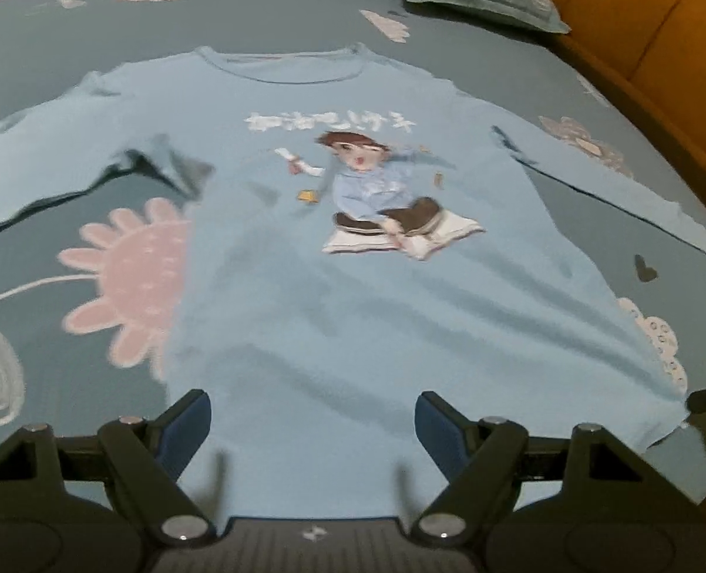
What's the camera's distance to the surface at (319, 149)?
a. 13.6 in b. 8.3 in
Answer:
a
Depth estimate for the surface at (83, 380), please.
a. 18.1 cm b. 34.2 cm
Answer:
a
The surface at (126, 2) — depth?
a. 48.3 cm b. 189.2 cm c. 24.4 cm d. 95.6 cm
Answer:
a
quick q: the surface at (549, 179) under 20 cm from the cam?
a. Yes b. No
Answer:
b
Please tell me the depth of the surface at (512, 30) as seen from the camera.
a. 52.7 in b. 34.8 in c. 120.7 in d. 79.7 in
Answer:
b
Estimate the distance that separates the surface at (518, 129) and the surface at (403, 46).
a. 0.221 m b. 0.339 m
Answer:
a
